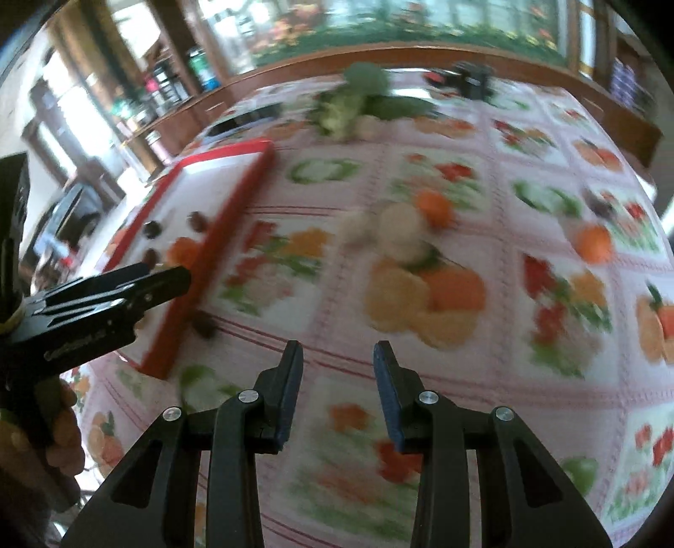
How far is the spot at pixel [224, 98] from me, looking through this camera? Tell me briefly.
From where the picture was taken, the spot at pixel [224, 98] is about 110.3 centimetres away.
How far is the spot at pixel [474, 190] from me, looking through this camera? Tell me briefly.
From where the picture was taken, the spot at pixel [474, 190] is about 20.5 centimetres away.
How far is the spot at pixel [185, 125] from me, looking through this camera? Tell me briefly.
From where the picture was taken, the spot at pixel [185, 125] is about 114.4 centimetres away.
How far is the spot at pixel [314, 72] from me, looking through this camera? Tell me briefly.
From where the picture was taken, the spot at pixel [314, 72] is about 94.0 centimetres away.
How far is the spot at pixel [517, 207] from me, looking through this camera? Tell me briefly.
From where the picture was taken, the spot at pixel [517, 207] is about 18.5 centimetres away.
How far is the spot at pixel [308, 163] from me, looking through this camera? Tell me briefly.
From where the picture was taken, the spot at pixel [308, 163] is about 27.9 centimetres away.
Give the 3D distance separating the spot at pixel [308, 163] and the spot at pixel [224, 98]. Tell me briefly.
distance from the spot at pixel [308, 163] to the spot at pixel [224, 98] is roughly 135.6 centimetres
